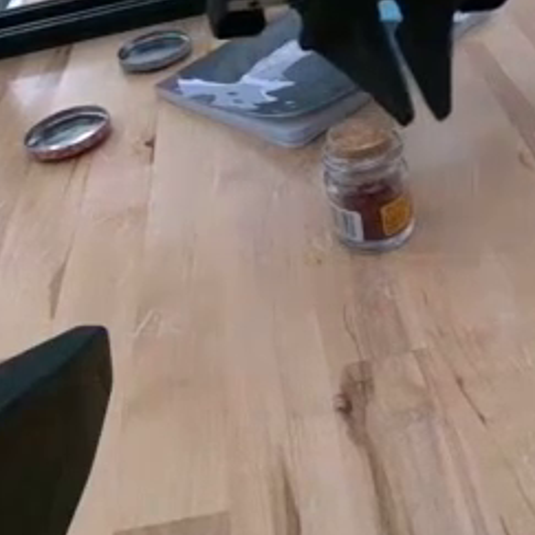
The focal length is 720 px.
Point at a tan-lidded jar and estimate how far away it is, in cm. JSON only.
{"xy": [364, 164], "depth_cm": 32.9}
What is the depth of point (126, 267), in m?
0.383
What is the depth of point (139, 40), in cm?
60.8
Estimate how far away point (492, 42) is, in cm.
49.8
